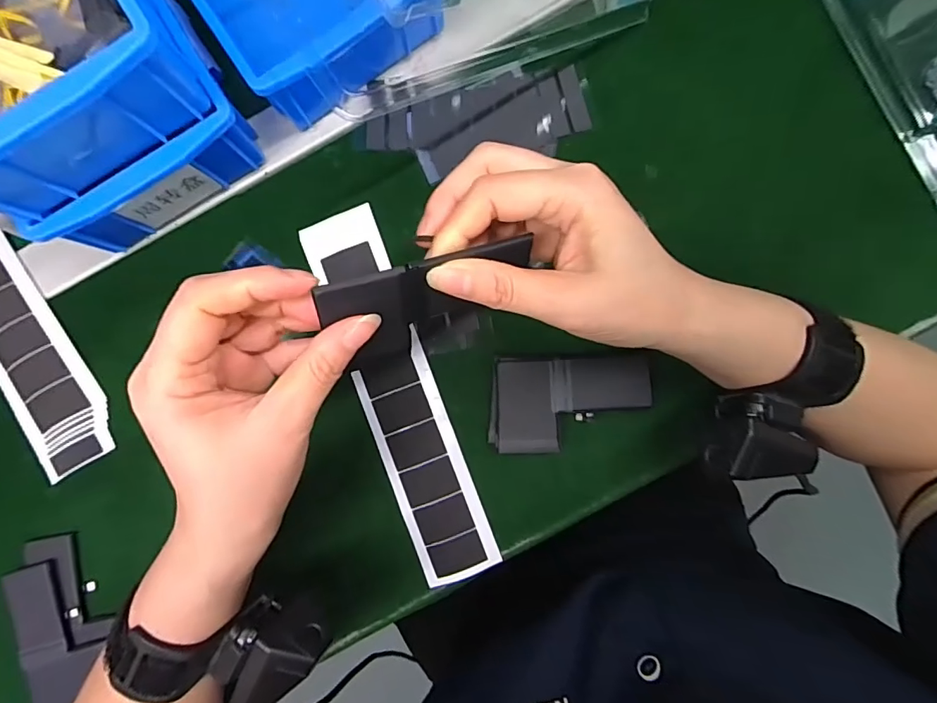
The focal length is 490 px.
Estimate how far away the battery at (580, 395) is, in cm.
31.2
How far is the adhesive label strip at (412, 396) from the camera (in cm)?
32.1
